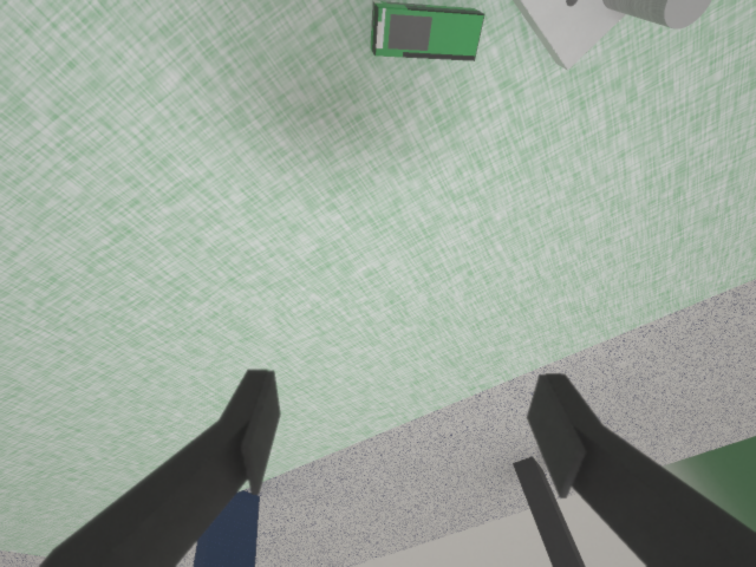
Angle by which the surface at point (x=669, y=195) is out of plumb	90°
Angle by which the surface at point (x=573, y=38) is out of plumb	90°
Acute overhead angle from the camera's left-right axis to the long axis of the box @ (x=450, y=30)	5°
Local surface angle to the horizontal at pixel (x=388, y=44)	0°
